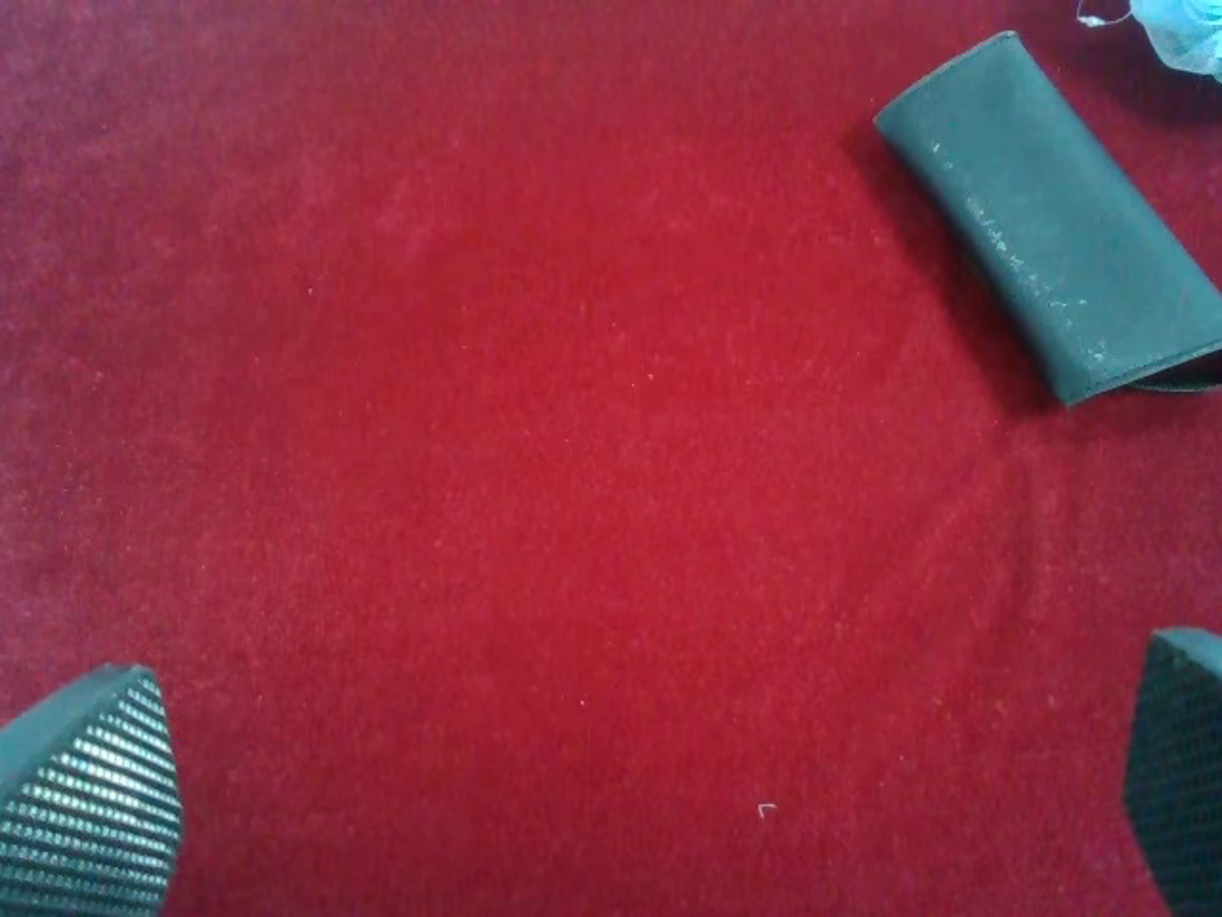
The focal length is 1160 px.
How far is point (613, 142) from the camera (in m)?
0.517
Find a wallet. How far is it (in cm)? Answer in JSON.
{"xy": [1051, 216], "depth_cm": 44.5}
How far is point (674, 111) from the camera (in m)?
0.528
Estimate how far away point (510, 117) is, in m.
0.526
